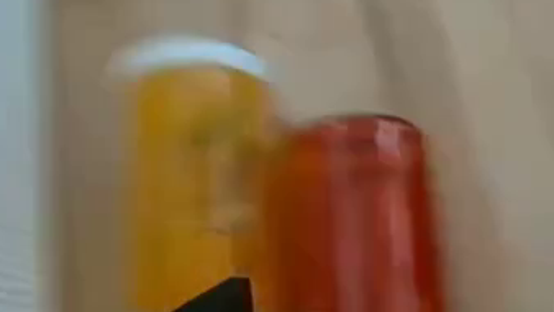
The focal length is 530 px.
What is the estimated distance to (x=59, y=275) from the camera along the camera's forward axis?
0.183 metres

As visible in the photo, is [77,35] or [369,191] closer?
[369,191]

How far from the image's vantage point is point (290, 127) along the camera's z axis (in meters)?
0.181

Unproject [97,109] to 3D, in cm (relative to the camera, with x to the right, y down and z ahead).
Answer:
(-6.4, -1.7, 20.6)

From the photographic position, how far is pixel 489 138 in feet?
0.528

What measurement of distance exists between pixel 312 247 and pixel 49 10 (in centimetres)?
15.9

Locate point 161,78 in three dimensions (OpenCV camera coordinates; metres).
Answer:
(-0.031, -0.021, 0.156)

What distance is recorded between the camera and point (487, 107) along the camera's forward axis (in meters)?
0.165

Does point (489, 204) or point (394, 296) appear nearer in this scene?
point (394, 296)

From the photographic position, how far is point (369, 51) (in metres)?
0.185

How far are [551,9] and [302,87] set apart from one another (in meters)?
0.089

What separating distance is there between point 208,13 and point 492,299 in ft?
0.474

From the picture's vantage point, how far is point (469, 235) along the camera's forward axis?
151 millimetres

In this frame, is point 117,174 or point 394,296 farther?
point 117,174

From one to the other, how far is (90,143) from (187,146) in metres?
0.068

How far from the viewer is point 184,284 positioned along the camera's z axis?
13.8cm

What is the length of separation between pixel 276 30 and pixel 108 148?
7.3cm

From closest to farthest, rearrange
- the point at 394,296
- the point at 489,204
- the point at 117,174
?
1. the point at 394,296
2. the point at 489,204
3. the point at 117,174

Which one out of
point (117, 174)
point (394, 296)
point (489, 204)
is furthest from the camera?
point (117, 174)

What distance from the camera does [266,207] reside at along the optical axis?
0.479 ft

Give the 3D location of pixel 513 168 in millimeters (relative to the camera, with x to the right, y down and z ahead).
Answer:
(73, 4, 155)

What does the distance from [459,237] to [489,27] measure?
0.075 metres

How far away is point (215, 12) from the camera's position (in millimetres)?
210
